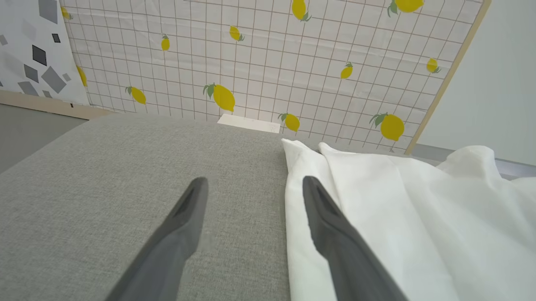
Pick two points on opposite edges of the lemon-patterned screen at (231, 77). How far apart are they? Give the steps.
Real span ≈ 120.8 cm
Opposite edges: (87, 77), (450, 77)
Apparent span = 450 − 87 = 363 px
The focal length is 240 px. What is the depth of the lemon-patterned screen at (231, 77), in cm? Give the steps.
Distance = focal length × real span / apparent span = 240 × 120.8 / 363 = 79.9 cm
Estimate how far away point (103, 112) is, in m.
0.969
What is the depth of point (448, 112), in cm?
88.6
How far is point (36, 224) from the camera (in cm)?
19.5
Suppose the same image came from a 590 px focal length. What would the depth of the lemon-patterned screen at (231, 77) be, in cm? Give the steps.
Distance = focal length × real span / apparent span = 590 × 120.8 / 363 = 196.3 cm
